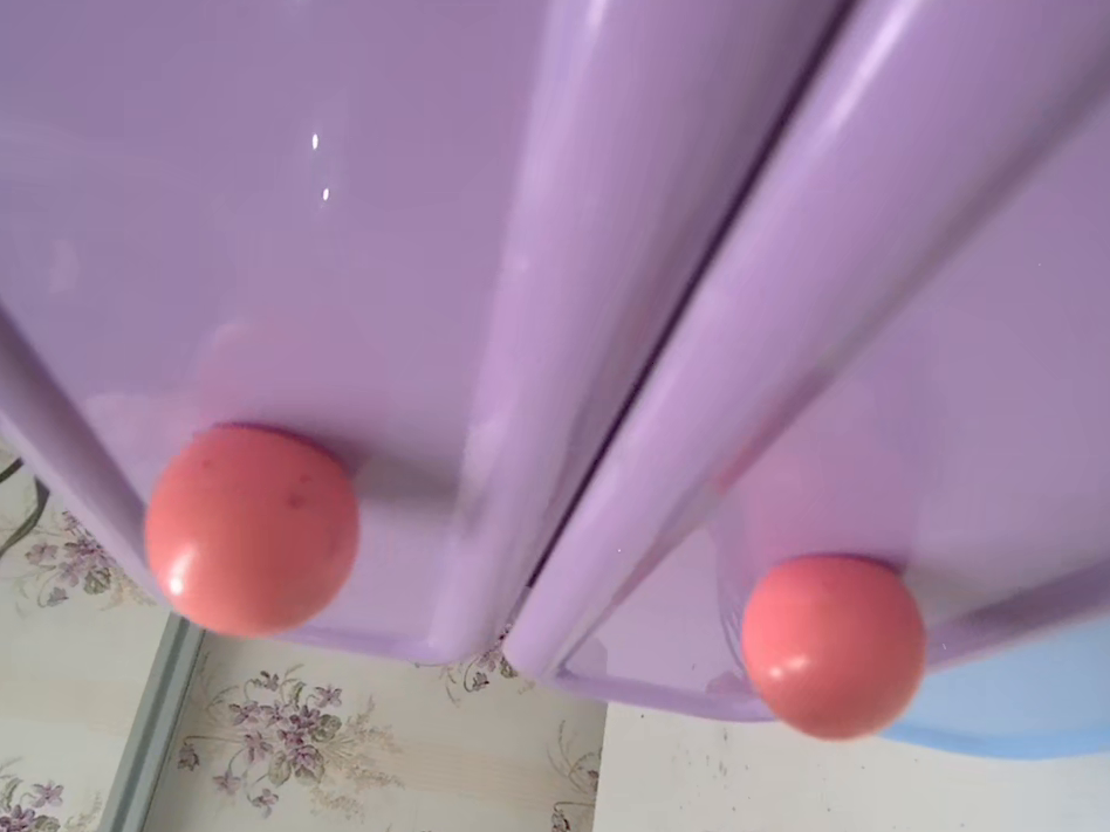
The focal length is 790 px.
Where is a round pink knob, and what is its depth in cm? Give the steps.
Location: (249, 520)
Opposite edges: (224, 633), (279, 433)
Size in pixels = √((279 - 224)² + (633 - 433)²) = 207 px
True size ≈ 2.2 cm
Distance from the camera = focal length × true size / size in pixels = 790 × 2.2 / 207 = 8.4 cm
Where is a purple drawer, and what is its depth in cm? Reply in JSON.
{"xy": [273, 105], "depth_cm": 5.2}
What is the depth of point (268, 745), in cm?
71.2
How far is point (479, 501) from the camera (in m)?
0.102
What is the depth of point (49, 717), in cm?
68.2
